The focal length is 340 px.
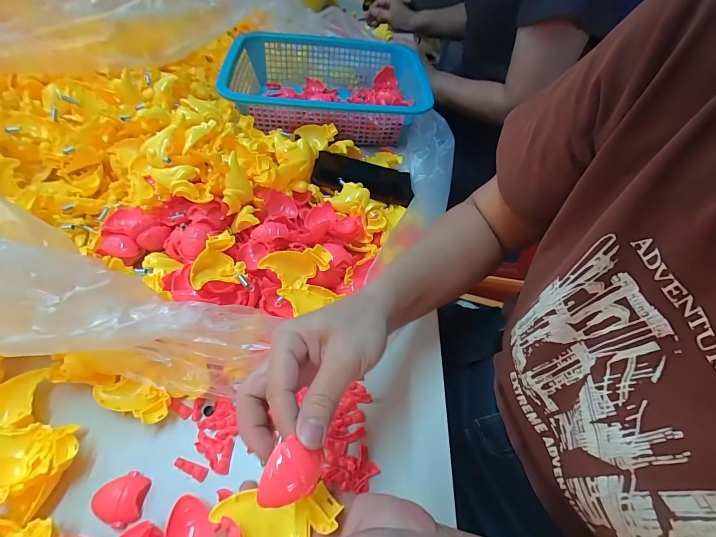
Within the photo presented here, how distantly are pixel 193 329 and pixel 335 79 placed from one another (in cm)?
60.8

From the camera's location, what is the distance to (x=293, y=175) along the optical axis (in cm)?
47.8

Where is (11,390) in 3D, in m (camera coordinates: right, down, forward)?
(-0.337, 0.119, 0.332)

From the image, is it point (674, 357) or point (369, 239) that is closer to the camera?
point (674, 357)

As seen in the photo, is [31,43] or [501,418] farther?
[31,43]

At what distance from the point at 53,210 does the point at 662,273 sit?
621 millimetres

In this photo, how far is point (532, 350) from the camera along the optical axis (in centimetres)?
28.1

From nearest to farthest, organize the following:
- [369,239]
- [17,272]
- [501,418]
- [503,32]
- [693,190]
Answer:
[693,190], [17,272], [501,418], [369,239], [503,32]

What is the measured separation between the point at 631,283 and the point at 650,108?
104 mm

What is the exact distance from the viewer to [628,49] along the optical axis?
0.20 meters

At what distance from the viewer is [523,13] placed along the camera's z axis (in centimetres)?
58.6

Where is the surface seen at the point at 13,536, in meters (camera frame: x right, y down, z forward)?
(-0.263, 0.205, 0.261)

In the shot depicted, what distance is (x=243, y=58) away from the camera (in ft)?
2.07

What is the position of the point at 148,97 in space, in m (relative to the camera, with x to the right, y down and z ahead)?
(-0.349, -0.285, 0.568)

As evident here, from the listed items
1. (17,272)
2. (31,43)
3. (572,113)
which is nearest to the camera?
(572,113)

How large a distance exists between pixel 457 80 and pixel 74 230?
737 mm

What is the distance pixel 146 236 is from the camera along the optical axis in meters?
0.42

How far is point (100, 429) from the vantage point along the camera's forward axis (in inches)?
13.33

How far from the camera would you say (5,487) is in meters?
0.28

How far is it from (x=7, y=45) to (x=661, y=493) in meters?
0.84

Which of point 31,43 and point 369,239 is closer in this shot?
point 369,239

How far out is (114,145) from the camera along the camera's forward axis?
0.49 meters

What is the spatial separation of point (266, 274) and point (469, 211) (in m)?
0.24
